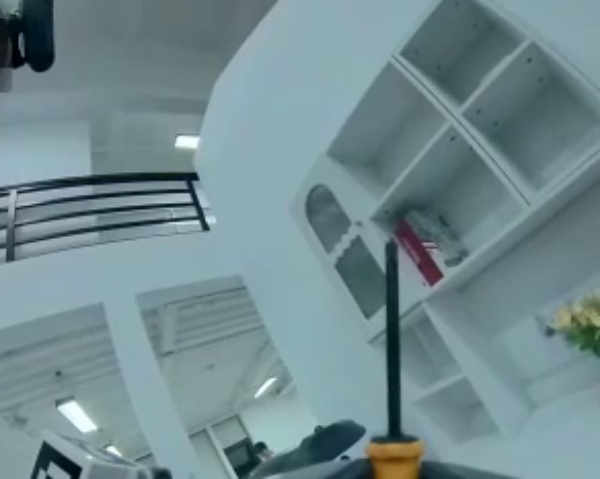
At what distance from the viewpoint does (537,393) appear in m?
0.723

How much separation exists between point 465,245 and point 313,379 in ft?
4.301

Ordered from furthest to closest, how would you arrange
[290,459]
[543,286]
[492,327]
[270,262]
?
1. [270,262]
2. [290,459]
3. [492,327]
4. [543,286]

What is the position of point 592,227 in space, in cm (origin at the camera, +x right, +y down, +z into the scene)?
(79.8, -8.4, 62.9)

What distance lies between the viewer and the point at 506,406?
69.0 cm

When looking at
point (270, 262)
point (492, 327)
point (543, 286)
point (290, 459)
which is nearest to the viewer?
point (543, 286)

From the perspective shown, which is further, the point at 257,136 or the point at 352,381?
the point at 257,136

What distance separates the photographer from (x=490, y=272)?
2.961 feet

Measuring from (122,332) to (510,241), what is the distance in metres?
2.137

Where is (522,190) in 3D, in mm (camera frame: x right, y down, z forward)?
(506, -143, 614)

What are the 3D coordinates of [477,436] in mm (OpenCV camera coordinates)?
(590, 684, 808)

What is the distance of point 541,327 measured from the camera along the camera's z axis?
67.9 cm

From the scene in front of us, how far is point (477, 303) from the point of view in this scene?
939 mm

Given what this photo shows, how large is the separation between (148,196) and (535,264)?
9.830 ft

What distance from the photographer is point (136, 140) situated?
15.744 feet

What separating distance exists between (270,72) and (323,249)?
1.346 meters

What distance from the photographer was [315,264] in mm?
1688

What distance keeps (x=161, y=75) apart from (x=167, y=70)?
104 mm

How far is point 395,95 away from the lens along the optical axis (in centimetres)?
105.2

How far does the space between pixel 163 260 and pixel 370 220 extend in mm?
1795

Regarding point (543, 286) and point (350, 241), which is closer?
point (543, 286)

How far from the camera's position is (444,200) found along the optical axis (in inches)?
40.85
